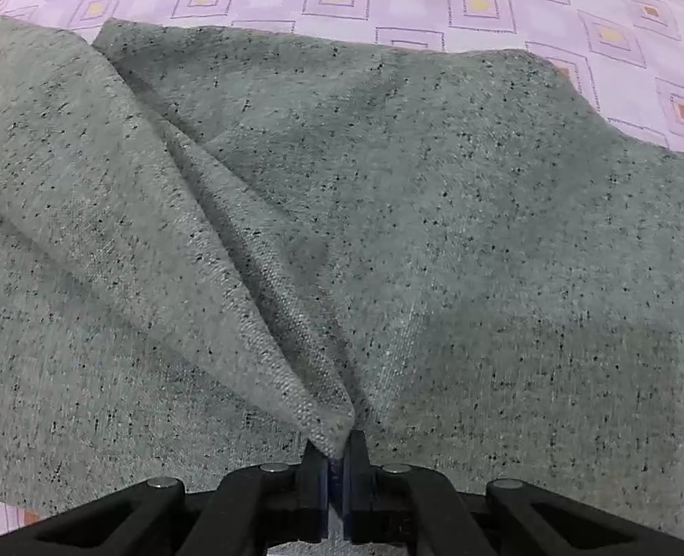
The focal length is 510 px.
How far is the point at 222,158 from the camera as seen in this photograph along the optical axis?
0.680ft

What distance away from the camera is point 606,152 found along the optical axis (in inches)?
7.94

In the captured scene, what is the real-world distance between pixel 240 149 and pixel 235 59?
5.6cm

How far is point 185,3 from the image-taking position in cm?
26.9

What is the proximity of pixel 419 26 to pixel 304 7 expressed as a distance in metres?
0.064

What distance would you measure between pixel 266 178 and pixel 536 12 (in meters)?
0.187

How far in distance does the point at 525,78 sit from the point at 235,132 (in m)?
0.130

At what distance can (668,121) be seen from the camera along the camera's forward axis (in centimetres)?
23.0

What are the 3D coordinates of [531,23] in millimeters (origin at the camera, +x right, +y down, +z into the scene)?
(104, -146, 249)

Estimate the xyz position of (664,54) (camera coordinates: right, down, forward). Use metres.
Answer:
(0.193, -0.142, 0.245)

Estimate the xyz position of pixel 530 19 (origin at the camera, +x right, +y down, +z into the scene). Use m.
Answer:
(0.105, -0.149, 0.250)

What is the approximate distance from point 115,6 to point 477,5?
0.223 metres

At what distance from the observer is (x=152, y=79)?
23.0cm

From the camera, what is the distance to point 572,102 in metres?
0.207

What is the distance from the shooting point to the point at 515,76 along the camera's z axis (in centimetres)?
20.8

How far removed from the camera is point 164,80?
0.751 feet

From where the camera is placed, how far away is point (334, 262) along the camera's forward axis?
189 mm
